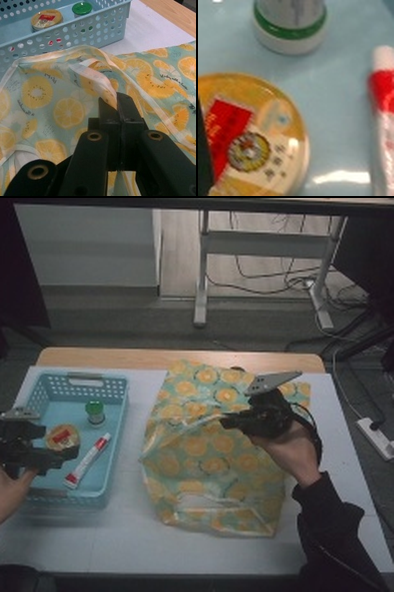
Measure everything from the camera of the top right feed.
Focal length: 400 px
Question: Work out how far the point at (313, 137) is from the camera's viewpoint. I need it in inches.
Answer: 7.9 in.

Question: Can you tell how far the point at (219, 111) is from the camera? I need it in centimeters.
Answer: 18.0 cm.

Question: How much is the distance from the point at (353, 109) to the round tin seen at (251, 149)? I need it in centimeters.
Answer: 6.3 cm.

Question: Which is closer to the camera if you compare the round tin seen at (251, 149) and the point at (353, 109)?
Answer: The round tin seen at (251, 149).

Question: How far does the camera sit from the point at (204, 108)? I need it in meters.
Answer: 0.181 m.

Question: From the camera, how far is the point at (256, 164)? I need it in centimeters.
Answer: 16.8 cm.

